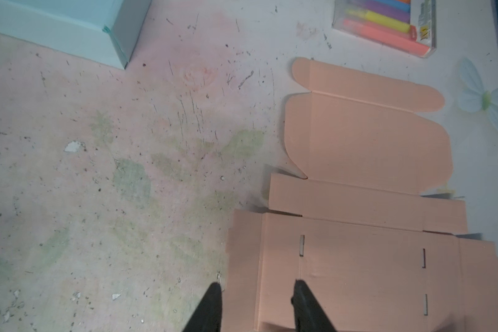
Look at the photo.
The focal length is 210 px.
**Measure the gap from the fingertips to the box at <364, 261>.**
185 mm.

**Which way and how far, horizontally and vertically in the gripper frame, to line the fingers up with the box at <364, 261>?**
Right by 121 mm, down by 96 mm.

